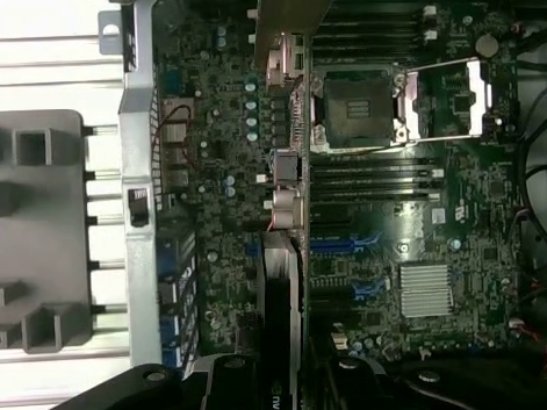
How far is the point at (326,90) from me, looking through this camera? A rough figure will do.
In this image, the depth of the point at (326,90) is roughly 38 centimetres.
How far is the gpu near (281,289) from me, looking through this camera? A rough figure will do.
In this image, the depth of the gpu near (281,289) is roughly 14 centimetres.
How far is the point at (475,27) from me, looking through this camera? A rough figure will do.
In this image, the depth of the point at (475,27) is roughly 39 centimetres.
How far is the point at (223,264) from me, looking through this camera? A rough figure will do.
In this image, the depth of the point at (223,264) is roughly 39 centimetres.
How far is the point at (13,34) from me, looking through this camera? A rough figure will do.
In this image, the depth of the point at (13,34) is roughly 39 centimetres.
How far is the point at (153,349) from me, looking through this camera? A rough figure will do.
In this image, the depth of the point at (153,349) is roughly 24 centimetres.
